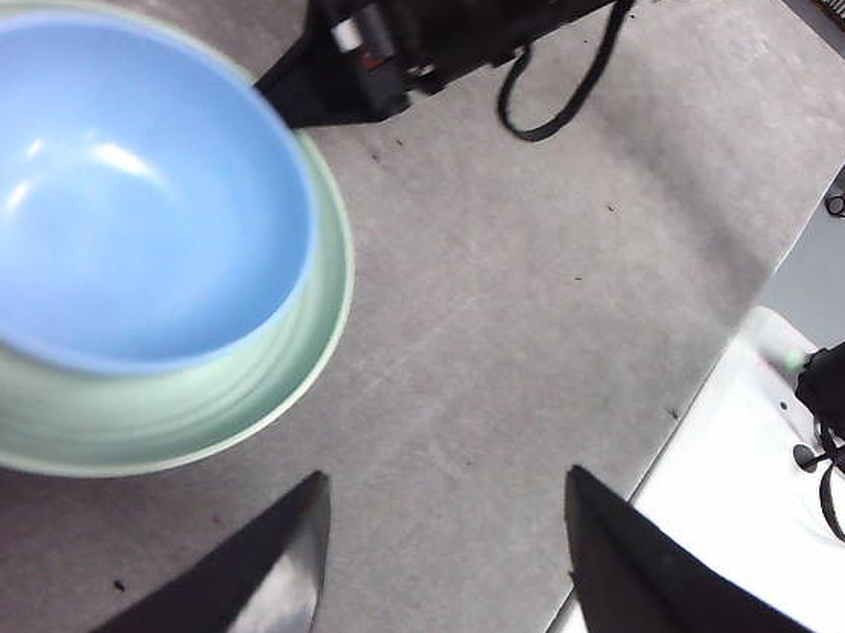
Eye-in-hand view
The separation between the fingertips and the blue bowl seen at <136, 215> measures 231 millimetres.
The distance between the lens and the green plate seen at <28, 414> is 251 millimetres.
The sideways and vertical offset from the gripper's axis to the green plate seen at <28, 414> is 153 millimetres left and 48 millimetres down.
